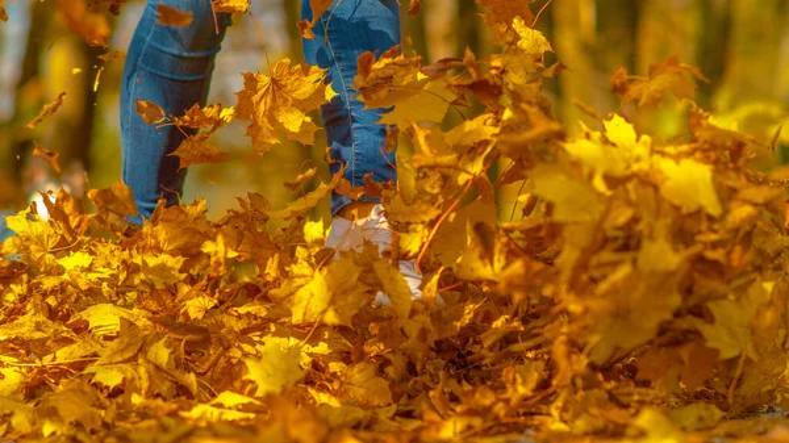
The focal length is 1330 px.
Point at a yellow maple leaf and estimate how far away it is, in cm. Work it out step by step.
Position in the image: (283, 103)
Edges: (247, 129), (326, 70)
Size in the image = √((326 − 247)² + (129 − 70)²) = 99 px
Physical size ≈ 14.3 cm
Distance = focal length × physical size / size in the image = 1330 × 14.3 / 99 = 192.1 cm
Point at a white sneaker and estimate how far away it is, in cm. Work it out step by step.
Position in the image: (378, 237)
Edges: (334, 217), (421, 291)
Size in the image = √((421 − 334)² + (291 − 217)²) = 114 px
Physical size ≈ 16.8 cm
Distance = focal length × physical size / size in the image = 1330 × 16.8 / 114 = 196.0 cm
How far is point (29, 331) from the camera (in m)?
1.951
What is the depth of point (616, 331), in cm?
145.2
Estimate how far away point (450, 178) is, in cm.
166.7
